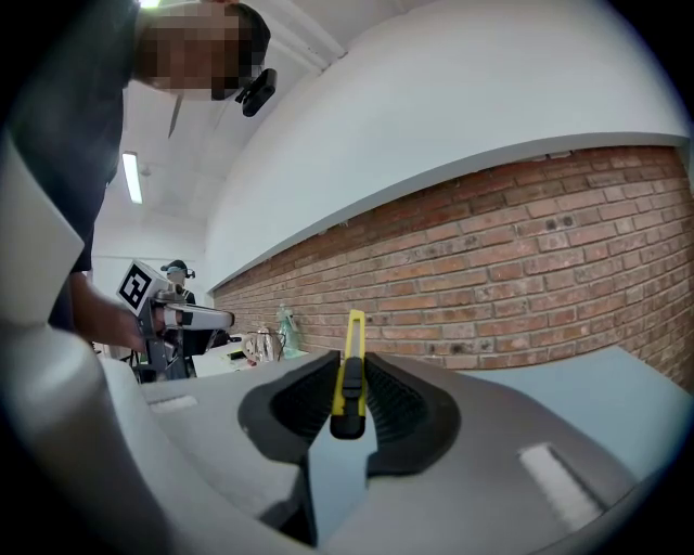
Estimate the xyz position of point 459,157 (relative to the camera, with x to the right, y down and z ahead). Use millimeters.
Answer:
(312, -329, 354)

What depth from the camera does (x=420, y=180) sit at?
18.22 inches

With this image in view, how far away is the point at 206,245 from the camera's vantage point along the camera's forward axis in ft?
9.119

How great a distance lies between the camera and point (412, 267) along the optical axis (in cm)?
57.8

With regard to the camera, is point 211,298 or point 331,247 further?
point 211,298

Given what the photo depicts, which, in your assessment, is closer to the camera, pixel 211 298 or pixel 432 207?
pixel 432 207

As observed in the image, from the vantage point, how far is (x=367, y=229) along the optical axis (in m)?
0.697

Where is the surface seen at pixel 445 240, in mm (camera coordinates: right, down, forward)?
(329, -116, 508)

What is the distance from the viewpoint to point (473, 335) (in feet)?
1.453

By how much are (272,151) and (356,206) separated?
1010 mm

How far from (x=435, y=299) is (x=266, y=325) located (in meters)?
1.297

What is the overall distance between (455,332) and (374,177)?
599 mm

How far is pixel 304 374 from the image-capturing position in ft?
0.249

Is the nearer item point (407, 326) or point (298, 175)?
point (407, 326)

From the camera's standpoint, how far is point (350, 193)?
578 mm

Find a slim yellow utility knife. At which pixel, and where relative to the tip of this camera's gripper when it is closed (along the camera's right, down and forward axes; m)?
[349, 370], offset (0.008, 0.013, -0.004)

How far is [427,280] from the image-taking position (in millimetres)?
545

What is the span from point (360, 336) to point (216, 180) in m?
3.344
